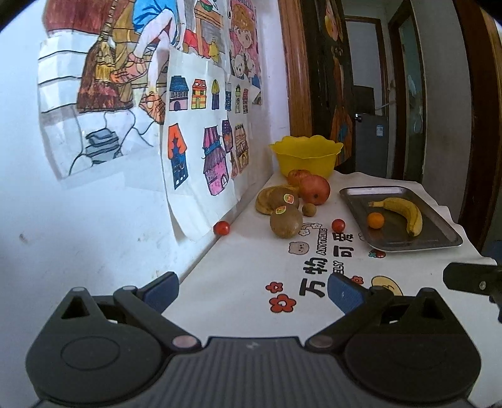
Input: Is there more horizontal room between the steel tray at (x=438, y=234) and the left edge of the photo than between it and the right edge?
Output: yes
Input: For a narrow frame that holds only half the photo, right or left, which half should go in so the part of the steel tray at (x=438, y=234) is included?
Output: right
